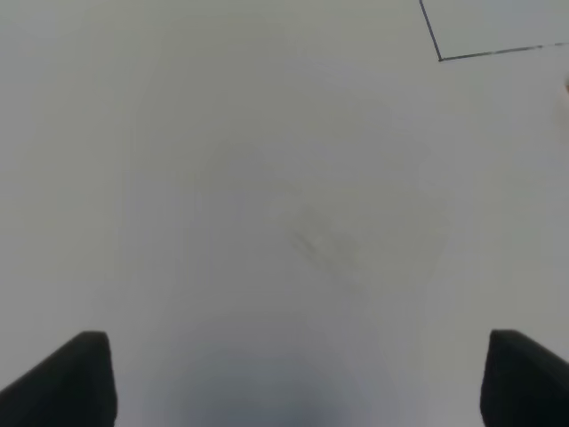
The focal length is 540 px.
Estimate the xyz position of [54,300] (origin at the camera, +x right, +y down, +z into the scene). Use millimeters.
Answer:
(-172, 61, 398)

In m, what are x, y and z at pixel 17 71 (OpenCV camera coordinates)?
(-0.234, -0.125, 0.467)

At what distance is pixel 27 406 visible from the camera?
3.44 inches

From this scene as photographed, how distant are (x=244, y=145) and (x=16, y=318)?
0.701 feet

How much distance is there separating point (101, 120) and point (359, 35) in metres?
0.236

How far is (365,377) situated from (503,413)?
277mm

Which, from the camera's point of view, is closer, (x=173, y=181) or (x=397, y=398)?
(x=397, y=398)

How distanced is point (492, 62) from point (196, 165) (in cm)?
27.1

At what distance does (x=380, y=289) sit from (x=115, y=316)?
7.72 inches

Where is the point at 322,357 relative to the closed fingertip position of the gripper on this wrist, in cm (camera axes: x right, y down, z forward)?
(2.0, 7.0, 26.2)

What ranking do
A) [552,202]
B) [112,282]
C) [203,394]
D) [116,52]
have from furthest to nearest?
1. [116,52]
2. [552,202]
3. [112,282]
4. [203,394]

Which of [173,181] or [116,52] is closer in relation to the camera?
[173,181]

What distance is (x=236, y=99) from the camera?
46.1 centimetres

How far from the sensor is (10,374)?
1.239 feet

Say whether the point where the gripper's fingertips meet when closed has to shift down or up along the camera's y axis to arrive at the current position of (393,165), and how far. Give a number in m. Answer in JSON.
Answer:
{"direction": "up", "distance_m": 0.072}

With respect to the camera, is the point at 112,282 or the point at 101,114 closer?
the point at 112,282

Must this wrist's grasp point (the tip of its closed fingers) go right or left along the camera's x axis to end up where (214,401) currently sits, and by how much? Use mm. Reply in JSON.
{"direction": "left", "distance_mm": 55}

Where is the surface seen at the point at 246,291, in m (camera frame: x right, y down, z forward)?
(-0.032, 0.056, 0.402)

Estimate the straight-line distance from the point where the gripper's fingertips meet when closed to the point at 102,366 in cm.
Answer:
4.4

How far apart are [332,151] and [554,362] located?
35.3cm

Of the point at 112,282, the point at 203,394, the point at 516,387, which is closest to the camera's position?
the point at 516,387

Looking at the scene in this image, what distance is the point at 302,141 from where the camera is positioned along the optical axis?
44.7 centimetres

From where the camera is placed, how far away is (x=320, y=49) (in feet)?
1.572

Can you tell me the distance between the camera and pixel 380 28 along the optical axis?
1.598ft

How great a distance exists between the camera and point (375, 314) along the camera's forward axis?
39.7 centimetres

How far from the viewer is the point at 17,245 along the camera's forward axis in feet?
1.352

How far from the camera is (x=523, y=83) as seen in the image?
46.8cm
